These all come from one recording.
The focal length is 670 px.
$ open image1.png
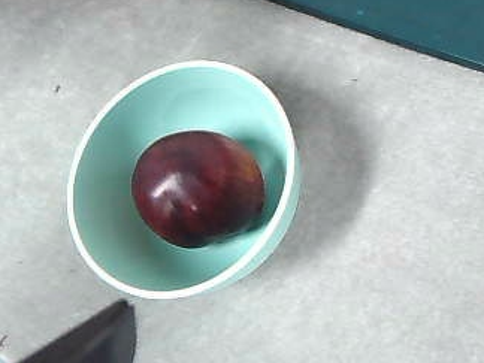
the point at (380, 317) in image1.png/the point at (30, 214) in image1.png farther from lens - The point at (30, 214) in image1.png
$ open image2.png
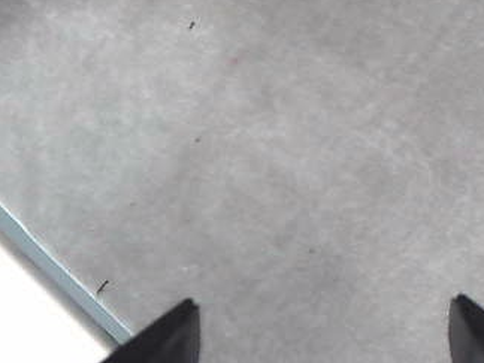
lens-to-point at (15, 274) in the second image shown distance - 400 millimeters
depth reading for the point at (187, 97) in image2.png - 384 millimeters
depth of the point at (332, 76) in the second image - 345 millimeters
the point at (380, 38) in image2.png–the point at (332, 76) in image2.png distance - 32 millimeters
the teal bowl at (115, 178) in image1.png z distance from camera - 375 millimeters
